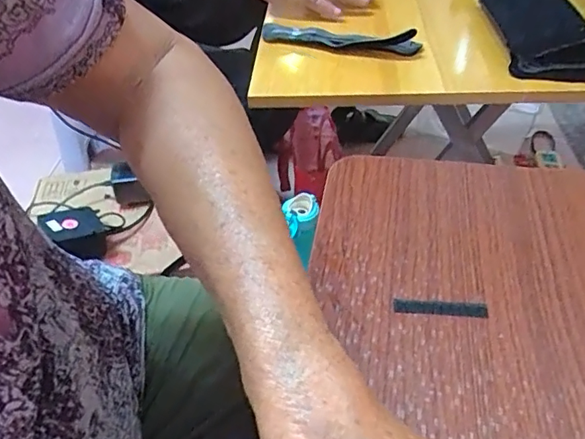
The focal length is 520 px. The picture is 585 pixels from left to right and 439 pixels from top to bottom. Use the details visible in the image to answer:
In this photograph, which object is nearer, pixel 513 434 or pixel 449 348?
pixel 513 434

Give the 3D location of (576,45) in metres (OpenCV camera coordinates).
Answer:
(0.318, -0.195, 0.574)

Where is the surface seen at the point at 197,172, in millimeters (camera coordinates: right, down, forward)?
(-44, -22, 241)

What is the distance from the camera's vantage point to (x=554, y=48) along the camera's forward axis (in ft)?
1.906

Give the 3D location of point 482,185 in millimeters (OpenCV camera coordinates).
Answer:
(145, -26, 393)

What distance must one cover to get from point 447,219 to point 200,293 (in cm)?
22.0

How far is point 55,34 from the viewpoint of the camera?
22.5 centimetres

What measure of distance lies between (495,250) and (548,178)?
0.096 metres

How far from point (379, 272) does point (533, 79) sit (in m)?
0.383

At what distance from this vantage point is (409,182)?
0.392 meters

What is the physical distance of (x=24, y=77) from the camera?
0.234 meters

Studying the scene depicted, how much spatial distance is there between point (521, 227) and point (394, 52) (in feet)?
1.147

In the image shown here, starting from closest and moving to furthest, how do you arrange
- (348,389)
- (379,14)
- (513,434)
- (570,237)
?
(348,389) < (513,434) < (570,237) < (379,14)

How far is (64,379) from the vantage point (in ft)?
0.989

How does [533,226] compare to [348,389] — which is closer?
[348,389]

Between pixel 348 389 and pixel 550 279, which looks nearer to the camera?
pixel 348 389

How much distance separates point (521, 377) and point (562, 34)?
1.521ft

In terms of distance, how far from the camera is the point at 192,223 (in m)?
0.237

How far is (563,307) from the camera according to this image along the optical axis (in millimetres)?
310

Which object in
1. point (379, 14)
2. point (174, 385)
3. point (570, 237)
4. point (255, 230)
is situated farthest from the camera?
point (379, 14)

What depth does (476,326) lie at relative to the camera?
30.6 cm

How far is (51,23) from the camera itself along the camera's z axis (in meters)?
0.223

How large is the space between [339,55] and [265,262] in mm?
485
